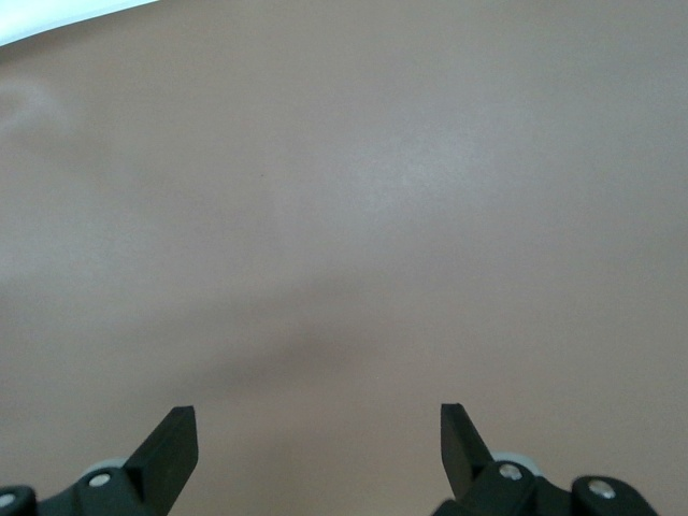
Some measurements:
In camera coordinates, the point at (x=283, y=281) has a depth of 634 mm.
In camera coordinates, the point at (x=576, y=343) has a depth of 633 mm.
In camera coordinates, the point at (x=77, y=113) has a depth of 614 mm.
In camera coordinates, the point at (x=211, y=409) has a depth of 655 mm.
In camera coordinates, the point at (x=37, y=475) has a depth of 670 mm.
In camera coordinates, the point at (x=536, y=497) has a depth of 102 mm.
